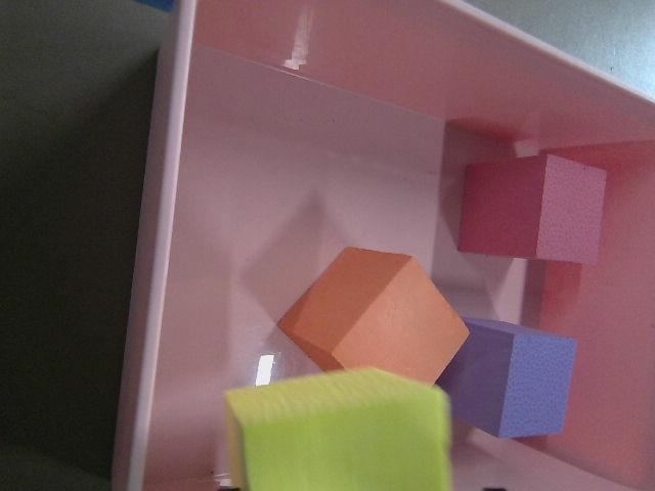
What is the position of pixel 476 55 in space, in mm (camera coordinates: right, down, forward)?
(68, -88, 217)

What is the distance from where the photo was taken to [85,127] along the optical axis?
212mm

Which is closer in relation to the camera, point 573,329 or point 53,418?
point 53,418

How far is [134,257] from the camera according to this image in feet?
0.74

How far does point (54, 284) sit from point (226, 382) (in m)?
0.10

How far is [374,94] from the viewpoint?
27.8 cm

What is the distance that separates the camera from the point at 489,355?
28.3cm

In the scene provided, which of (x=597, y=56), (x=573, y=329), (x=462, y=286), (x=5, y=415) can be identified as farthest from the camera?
(x=597, y=56)

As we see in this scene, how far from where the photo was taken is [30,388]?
0.686 ft

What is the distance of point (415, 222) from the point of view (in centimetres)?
30.7

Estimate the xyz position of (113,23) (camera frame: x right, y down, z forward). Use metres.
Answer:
(-0.097, -0.102, 0.214)

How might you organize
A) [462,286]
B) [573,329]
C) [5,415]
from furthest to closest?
[573,329] > [462,286] > [5,415]

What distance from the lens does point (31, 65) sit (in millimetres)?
200

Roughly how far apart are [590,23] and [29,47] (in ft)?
1.31

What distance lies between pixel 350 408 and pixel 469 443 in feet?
0.81

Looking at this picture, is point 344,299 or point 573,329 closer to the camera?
point 344,299

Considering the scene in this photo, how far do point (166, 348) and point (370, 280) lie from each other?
10.6 cm

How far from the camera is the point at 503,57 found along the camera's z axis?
21.7cm

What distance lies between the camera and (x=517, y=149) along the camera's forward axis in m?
0.35

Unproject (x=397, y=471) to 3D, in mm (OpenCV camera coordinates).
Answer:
(21, 66, 141)

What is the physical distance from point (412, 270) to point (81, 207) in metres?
0.16

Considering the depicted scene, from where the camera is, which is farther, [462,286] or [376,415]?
[462,286]

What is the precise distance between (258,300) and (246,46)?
128 millimetres
